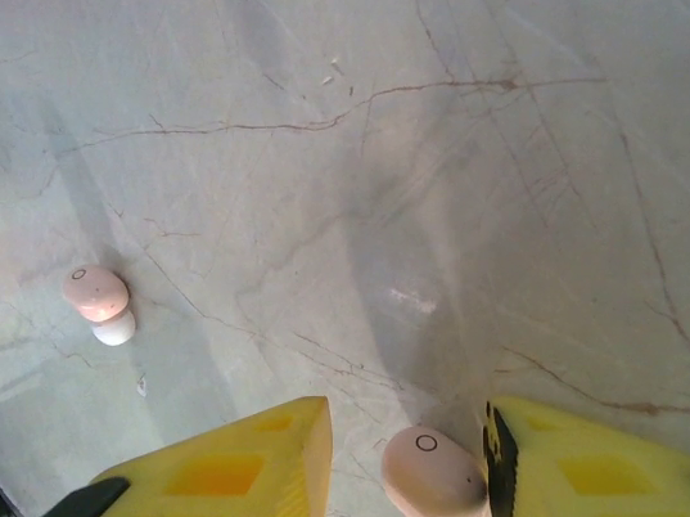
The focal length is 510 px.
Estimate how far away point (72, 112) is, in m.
0.158
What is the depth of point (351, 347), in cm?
11.0
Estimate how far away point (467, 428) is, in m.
0.097
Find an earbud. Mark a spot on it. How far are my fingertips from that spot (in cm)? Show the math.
Where the fingertips would meet: pixel (408, 423), depth ≈ 9.3 cm
Earbud: pixel (95, 292), depth ≈ 15.3 cm
Ahead = object depth − fingertip depth = 15.3 − 9.3 = 6.0 cm
Right of the fingertips ≈ -9.5 cm
Down from the fingertips ≈ -1.7 cm
Straight-line distance = √(ahead² + right² + down²) = √(6.0² + (-9.5)² + (-1.7)²) = 11.4 cm
